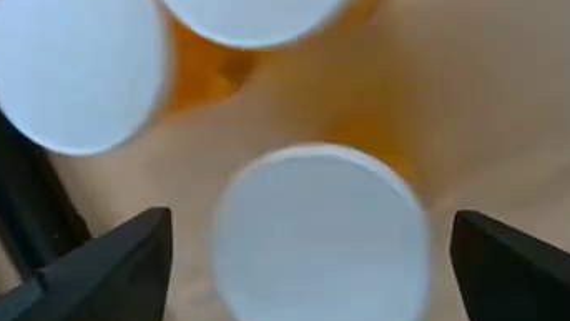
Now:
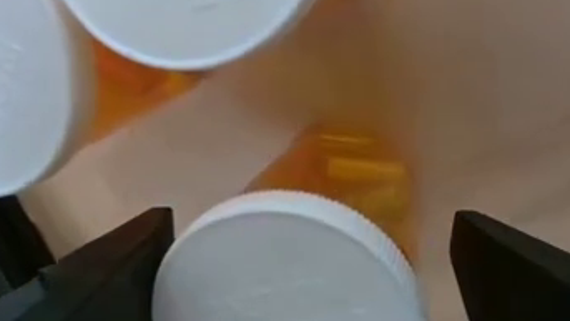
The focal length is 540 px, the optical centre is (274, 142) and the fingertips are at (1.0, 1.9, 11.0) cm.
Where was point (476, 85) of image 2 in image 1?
[476, 91]
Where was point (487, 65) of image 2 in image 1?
[486, 74]
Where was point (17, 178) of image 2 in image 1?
[106, 141]
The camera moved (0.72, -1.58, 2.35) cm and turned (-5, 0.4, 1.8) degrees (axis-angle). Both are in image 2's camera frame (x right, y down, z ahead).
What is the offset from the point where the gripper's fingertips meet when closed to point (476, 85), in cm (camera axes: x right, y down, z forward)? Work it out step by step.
Match in image 1: (476, 91)
Lens distortion: small
Without the rotation = (476, 91) rotated by (5, -0.4, -1.8) degrees = (472, 37)
Parallax in y = 37 - 85 = -48 px
Pixels from centre = 37 - 142 = -105 px
Depth = (focal length × move down - pixels from centre × move ahead) / parallax = (540 × (-1.58) - (-105) × 2.35) / (-48) = (-853.2 - (-246.75)) / (-48) = -606.45 / (-48) = 12.6 cm
Right of the camera = (x - centre x) × depth / focal length = (476 - 274) × 12.6 / 540 = 4.7 cm
Down from the camera = (y - centre y) × depth / focal length = (85 - 142) × 12.6 / 540 = -1.3 cm
From the fingertips = (right, down, depth) - fingertips = (4.7, -1.3, 12.6) - (1.0, 1.9, 11.0) = (3.7, -3.2, 1.6) cm
Is that point where the fingertips would close? no
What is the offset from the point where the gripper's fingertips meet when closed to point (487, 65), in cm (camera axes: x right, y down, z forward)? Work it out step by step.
Match in image 1: (486, 74)
Lens distortion: small
Without the rotation = (486, 74) rotated by (5, -0.4, -1.8) degrees = (482, 19)
Parallax in y = 19 - 65 = -46 px
Pixels from centre = 19 - 142 = -123 px
Depth = (focal length × move down - pixels from centre × move ahead) / parallax = (540 × (-1.58) - (-123) × 2.35) / (-46) = (-853.2 - (-289.05)) / (-46) = -564.15 / (-46) = 12.3 cm
Right of the camera = (x - centre x) × depth / focal length = (487 - 274) × 12.3 / 540 = 4.9 cm
Down from the camera = (y - centre y) × depth / focal length = (65 - 142) × 12.3 / 540 = -1.8 cm
From the fingertips = (right, down, depth) - fingertips = (4.9, -1.8, 12.3) - (1.0, 1.9, 11.0) = (3.9, -3.7, 1.3) cm
Is that point where the fingertips would close? no
